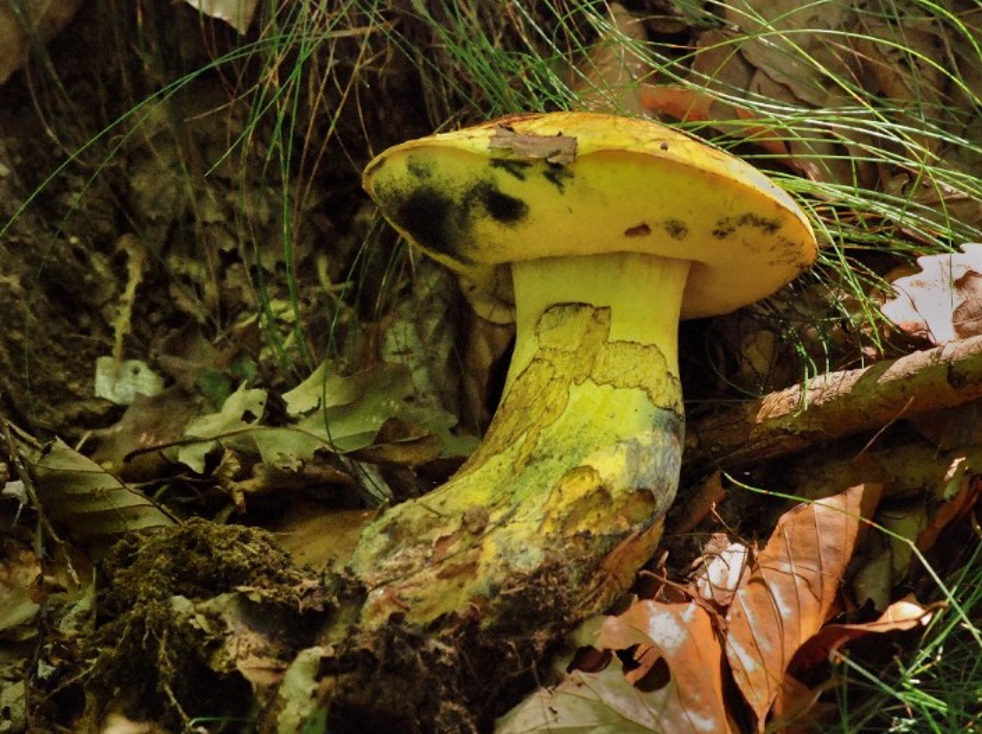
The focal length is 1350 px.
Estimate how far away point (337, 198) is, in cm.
44.2
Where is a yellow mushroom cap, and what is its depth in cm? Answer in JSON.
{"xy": [594, 201], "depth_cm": 33.2}
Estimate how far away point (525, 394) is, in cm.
36.1
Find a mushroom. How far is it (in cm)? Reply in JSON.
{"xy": [574, 347], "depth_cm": 36.0}
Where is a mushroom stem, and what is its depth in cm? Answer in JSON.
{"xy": [550, 457], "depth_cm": 33.7}
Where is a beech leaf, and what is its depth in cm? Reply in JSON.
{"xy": [793, 591], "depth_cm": 33.2}
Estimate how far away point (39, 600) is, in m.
0.330
